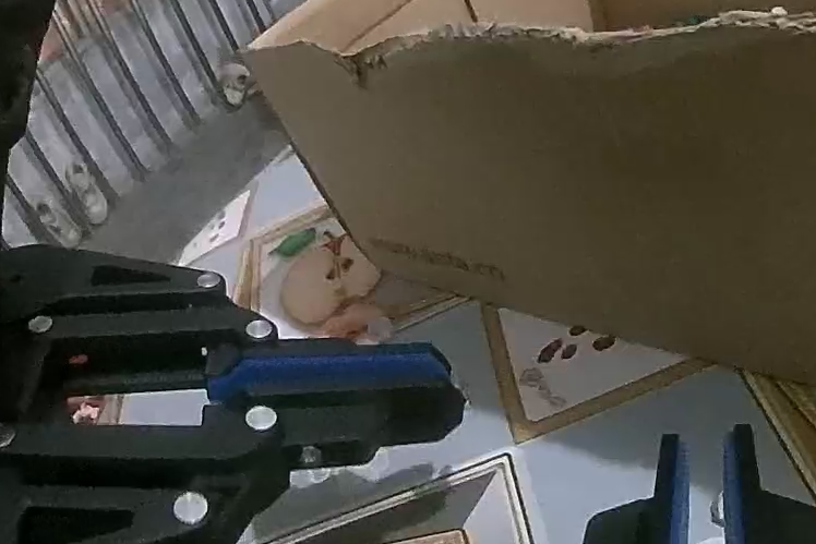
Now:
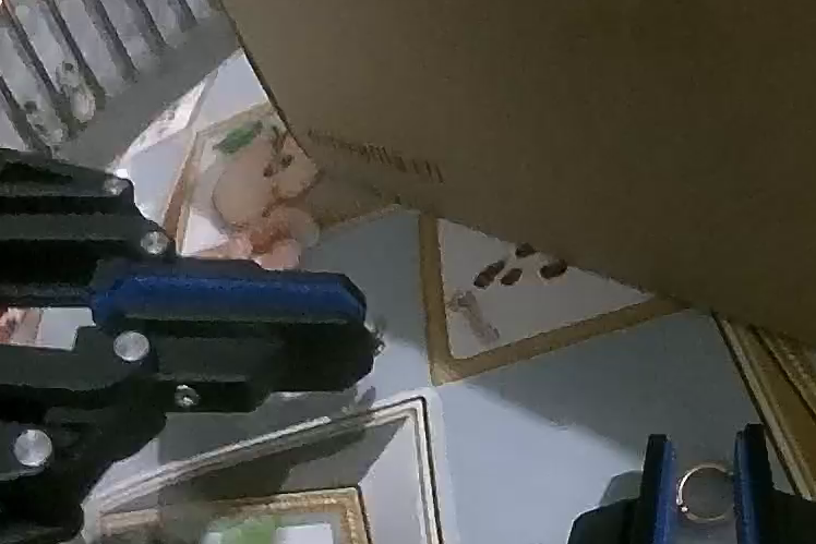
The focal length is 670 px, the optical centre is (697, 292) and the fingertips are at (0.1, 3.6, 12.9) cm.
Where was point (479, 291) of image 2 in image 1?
[543, 366]
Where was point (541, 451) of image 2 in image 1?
[613, 488]
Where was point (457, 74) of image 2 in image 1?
[516, 199]
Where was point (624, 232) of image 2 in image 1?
[659, 312]
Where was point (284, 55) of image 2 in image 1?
[350, 177]
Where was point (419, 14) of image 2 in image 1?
[482, 154]
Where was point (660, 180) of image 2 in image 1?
[685, 271]
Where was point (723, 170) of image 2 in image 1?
[733, 262]
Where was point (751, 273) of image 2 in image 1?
[762, 335]
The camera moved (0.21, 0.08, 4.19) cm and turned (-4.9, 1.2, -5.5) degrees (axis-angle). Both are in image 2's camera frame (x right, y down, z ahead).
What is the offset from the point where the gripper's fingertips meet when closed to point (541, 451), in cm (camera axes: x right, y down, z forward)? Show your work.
Match in image 1: (613, 488)
Lens distortion: small
Without the rotation = (613, 488) rotated by (4.9, -1.2, 5.5) degrees = (585, 418)
Disparity in x = 585 - 541 = 44 px
Pixels from centre = 585 - 697 = -112 px
Depth = (focal length * move right - pixels from centre * move ahead) / disparity = (670 * 0.21 - (-112) * 4.19) / 44 = (140.7 - (-469.28)) / 44 = 609.98 / 44 = 13.9 cm
Right of the camera ≈ -3.4 cm
Down from the camera ≈ 3.4 cm
From the fingertips = (right, down, depth) - fingertips = (-3.4, 3.4, 13.9) - (0.1, 3.6, 12.9) = (-3.5, -0.2, 1.0) cm
Between the fingers? maybe
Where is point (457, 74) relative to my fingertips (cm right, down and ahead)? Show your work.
Match in image 1: (516, 199)
Lens distortion: too large to triangulate
Depth ≈ 13.2 cm
Right of the camera ≈ -5.2 cm
Down from the camera ≈ -4.7 cm
From the fingertips = (right, down, depth) - fingertips = (-5.2, -4.7, 13.2) - (0.1, 3.6, 12.9) = (-5.3, -8.3, 0.3) cm
Between the fingers? no
